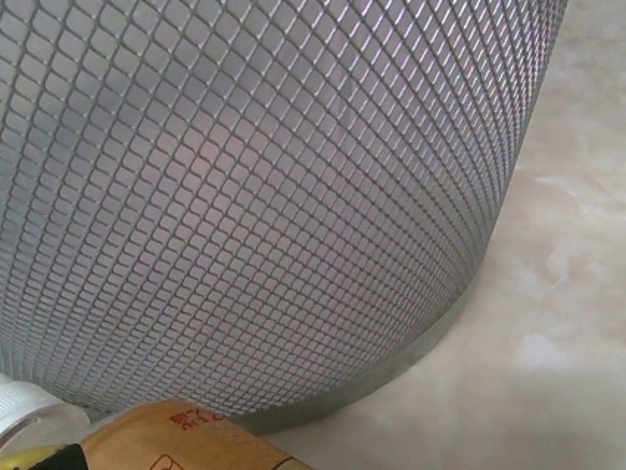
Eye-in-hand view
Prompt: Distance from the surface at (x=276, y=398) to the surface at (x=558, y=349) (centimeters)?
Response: 10.3

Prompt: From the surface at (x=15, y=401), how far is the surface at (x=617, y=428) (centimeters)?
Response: 17.4

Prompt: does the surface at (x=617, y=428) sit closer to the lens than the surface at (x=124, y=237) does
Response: no

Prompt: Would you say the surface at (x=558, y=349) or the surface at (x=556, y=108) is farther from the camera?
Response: surface at (x=556, y=108)

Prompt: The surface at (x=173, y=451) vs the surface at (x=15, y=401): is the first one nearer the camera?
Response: yes

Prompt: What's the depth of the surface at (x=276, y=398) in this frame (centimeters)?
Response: 16.6

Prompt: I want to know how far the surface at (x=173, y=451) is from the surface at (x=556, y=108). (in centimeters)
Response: 26.6

